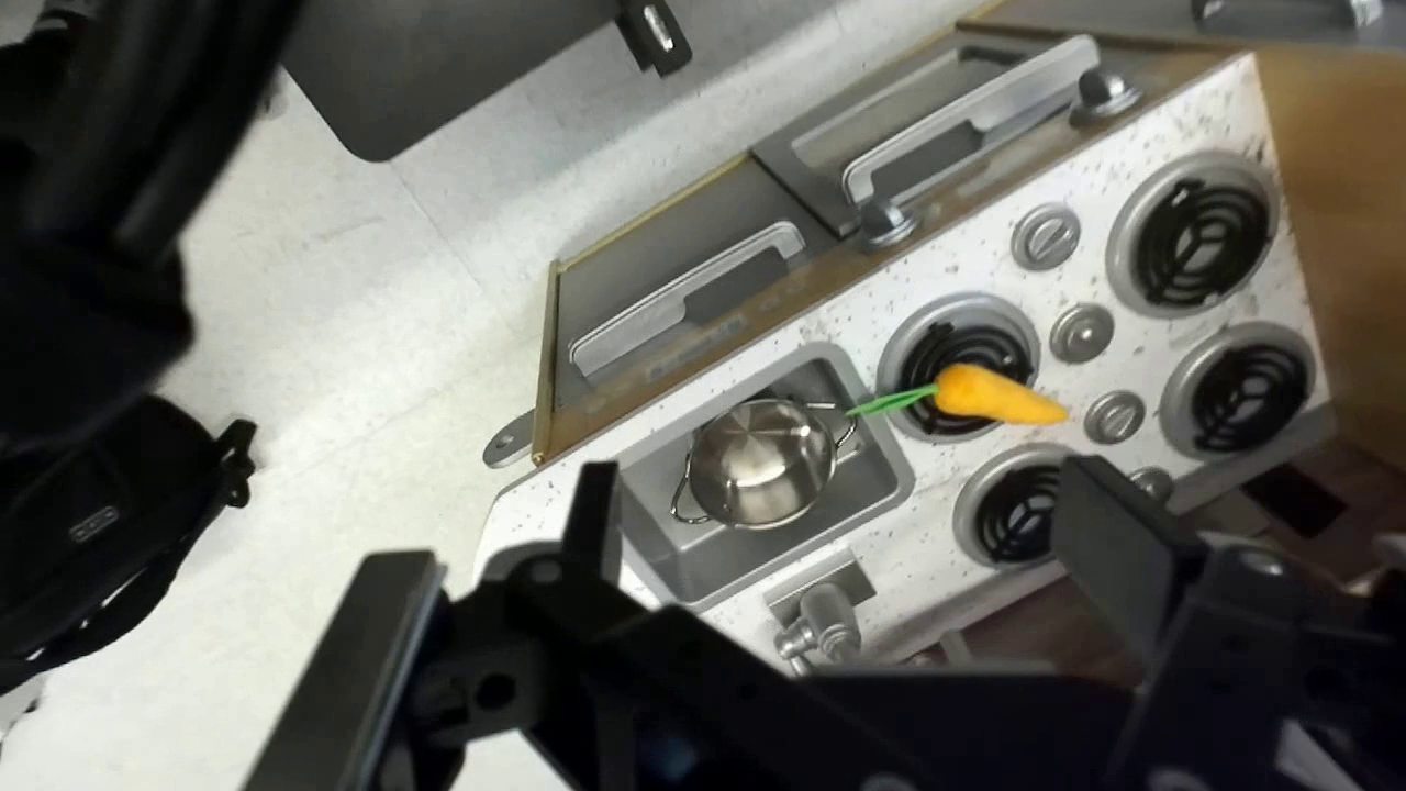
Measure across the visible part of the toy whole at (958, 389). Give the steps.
Physical size ≈ 4.3 cm
Edges: (957, 417), (960, 363)
Apparent size = √((960 - 957)² + (417 - 363)²) = 54 px
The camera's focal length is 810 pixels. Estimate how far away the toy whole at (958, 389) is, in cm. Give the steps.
Distance = focal length × physical size / apparent size = 810 × 4.3 / 54 = 64.5 cm
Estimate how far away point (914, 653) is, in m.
0.807
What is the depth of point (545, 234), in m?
1.208
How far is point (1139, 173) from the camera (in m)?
0.601
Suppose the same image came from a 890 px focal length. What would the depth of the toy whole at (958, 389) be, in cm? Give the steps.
Distance = focal length × physical size / apparent size = 890 × 4.3 / 54 = 70.9 cm
